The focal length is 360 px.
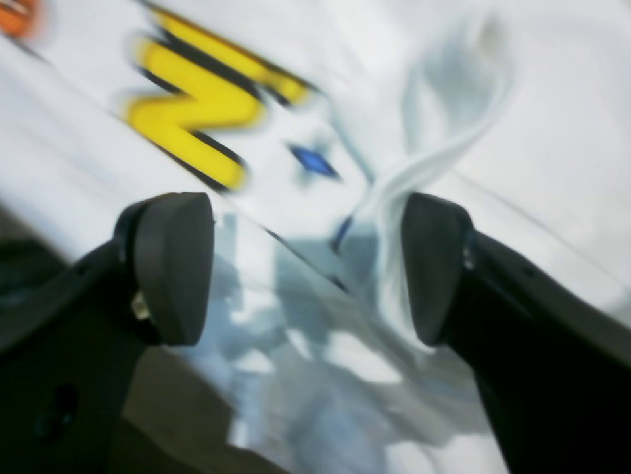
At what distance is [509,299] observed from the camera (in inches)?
2.52

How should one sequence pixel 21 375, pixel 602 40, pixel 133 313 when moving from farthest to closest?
pixel 602 40, pixel 133 313, pixel 21 375

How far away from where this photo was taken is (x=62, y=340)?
0.201 ft

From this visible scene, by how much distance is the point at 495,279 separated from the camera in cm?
6.7

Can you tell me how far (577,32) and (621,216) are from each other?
7.4 cm

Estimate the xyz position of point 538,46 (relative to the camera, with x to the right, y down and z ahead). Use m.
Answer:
(0.088, -0.075, 0.138)

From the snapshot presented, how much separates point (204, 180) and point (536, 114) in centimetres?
14.7

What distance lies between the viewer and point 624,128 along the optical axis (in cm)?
13.4

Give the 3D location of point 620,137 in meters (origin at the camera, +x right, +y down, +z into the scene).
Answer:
(0.119, -0.039, 0.135)

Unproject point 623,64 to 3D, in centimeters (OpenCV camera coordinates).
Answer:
(11.6, -6.5, 13.1)

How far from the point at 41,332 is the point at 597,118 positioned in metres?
0.184

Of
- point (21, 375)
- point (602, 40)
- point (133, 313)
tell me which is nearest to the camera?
point (21, 375)

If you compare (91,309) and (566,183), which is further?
(566,183)

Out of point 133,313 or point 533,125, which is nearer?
point 133,313

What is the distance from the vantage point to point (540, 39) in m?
0.137

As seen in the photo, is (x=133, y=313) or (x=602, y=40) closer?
(x=133, y=313)

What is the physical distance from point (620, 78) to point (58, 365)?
0.629 ft

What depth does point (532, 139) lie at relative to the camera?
14.4cm

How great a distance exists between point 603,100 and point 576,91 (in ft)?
0.033

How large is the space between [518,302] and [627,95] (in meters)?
0.126

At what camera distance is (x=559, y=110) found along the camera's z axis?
14.1cm

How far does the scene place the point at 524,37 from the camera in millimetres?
138

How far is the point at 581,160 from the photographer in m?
0.141
